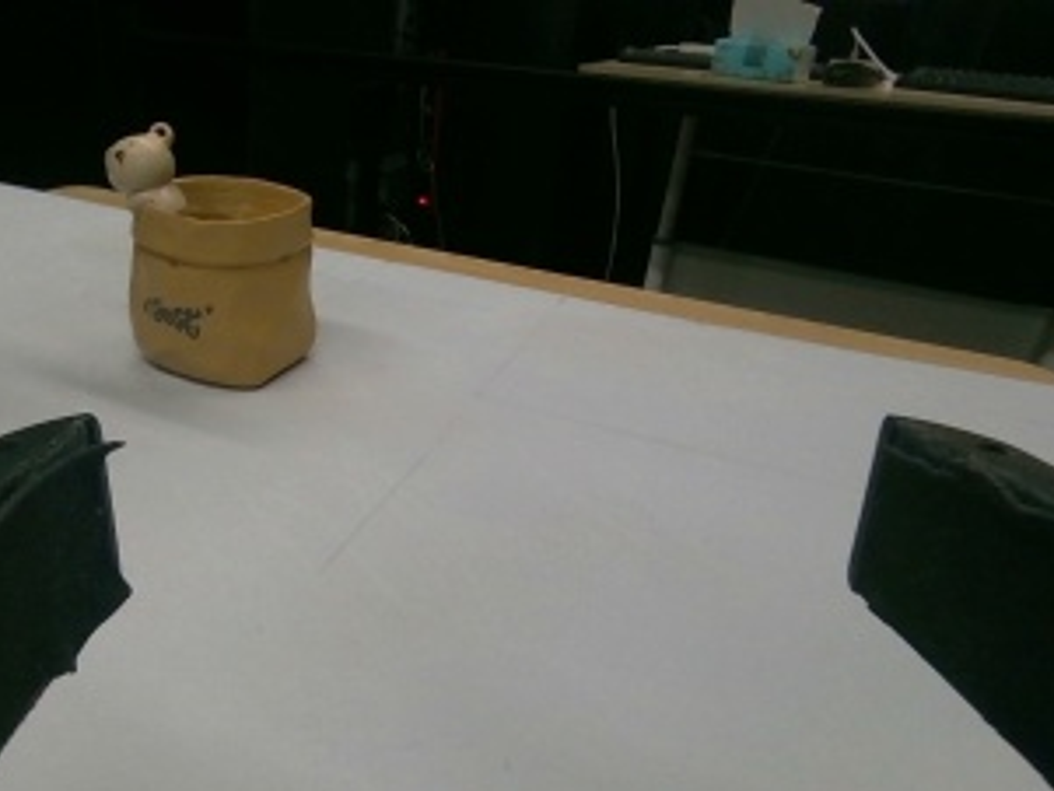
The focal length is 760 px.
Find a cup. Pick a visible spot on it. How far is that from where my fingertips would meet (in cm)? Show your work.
Where the fingertips would meet: at (478, 464), depth ≈ 11.2 cm
Cup: at (218, 281), depth ≈ 31.3 cm
Forward = object depth - fingertip depth = 31.3 - 11.2 = 20.1 cm
Right of the fingertips ≈ -9.1 cm
Down from the fingertips ≈ -6.3 cm
Total distance = √(forward² + right² + down²) = √(20.1² + (-9.1)² + (-6.3)²) = 22.9 cm
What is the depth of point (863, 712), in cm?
19.9
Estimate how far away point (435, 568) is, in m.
0.242
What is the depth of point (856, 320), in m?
1.583
